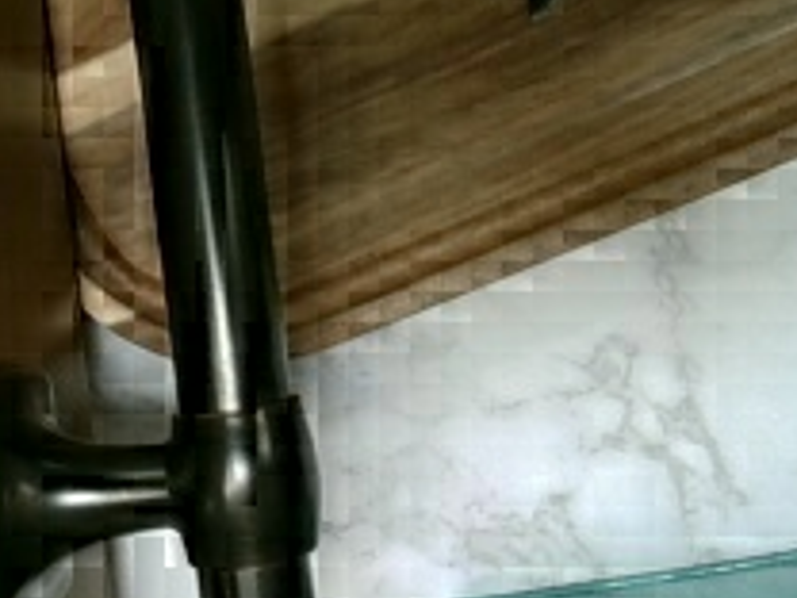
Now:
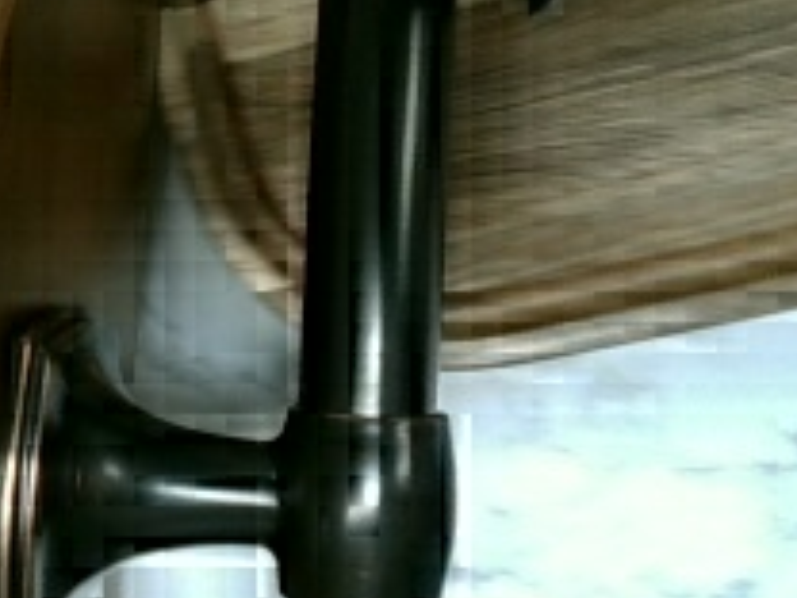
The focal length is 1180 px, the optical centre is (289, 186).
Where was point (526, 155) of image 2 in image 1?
[313, 169]
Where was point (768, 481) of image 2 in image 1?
[567, 406]
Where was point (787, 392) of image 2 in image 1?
[570, 329]
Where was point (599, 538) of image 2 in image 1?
[436, 478]
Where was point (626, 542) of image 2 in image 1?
[459, 478]
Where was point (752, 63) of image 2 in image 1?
[480, 58]
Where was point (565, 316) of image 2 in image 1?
[364, 298]
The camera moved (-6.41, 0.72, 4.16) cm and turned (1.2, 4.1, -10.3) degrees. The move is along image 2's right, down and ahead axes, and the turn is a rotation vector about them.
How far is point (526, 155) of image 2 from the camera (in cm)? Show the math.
Same point in image 1: (313, 169)
Lens distortion: small
With the camera's turn undone = (313, 169) rotated by (-1.2, -4.1, 10.3) degrees = (229, 191)
Shift in x = 229 - 526 = -297 px
Pixels from centre = 229 - 289 = -60 px
Depth = (focal length * move right - pixels from centre * move ahead) / shift = (1180 * (-6.41) - (-60) * 4.16) / (-297) = (-7563.8 - (-249.6)) / (-297) = -7314.2 / (-297) = 24.6 cm
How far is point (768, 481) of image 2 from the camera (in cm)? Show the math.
Same point in image 1: (567, 406)
Lens distortion: small
With the camera's turn undone = (567, 406) rotated by (-1.2, -4.1, 10.3) degrees = (435, 467)
Shift in x = 435 - 768 = -333 px
Pixels from centre = 435 - 289 = 146 px
Depth = (focal length * move right - pixels from centre * move ahead) / shift = (1180 * (-6.41) - 146 * 4.16) / (-333) = (-7563.8 - 607.36) / (-333) = -8171.16 / (-333) = 24.5 cm
